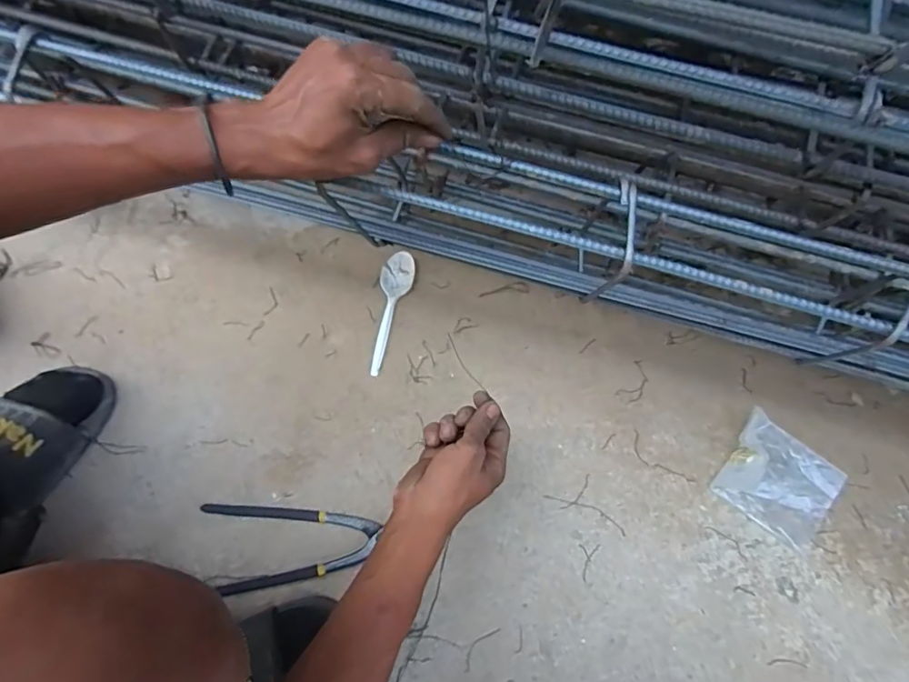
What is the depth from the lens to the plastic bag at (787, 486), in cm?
57.6
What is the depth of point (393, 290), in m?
0.64
